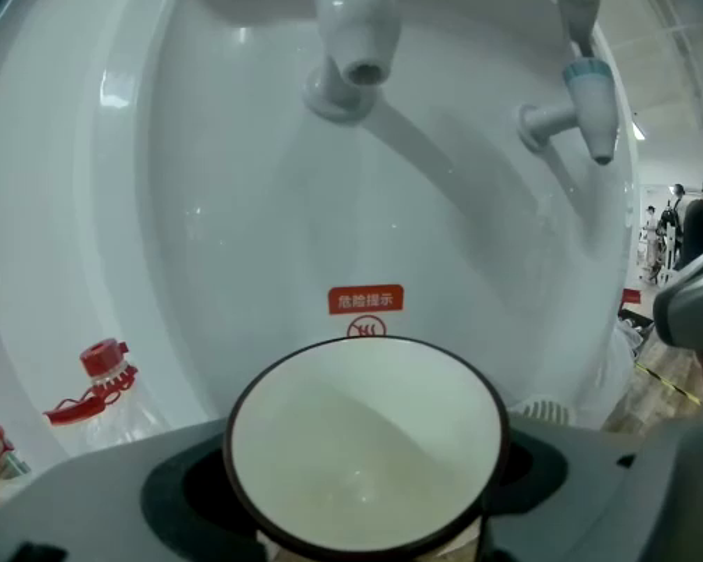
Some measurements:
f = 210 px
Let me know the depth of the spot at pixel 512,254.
About 9.2 centimetres from the camera.
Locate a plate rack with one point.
I can't answer that: there isn't a plate rack in the photo.
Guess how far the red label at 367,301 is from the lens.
Maybe 8.6 centimetres.
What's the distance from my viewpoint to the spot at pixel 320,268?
About 8.0 centimetres from the camera.
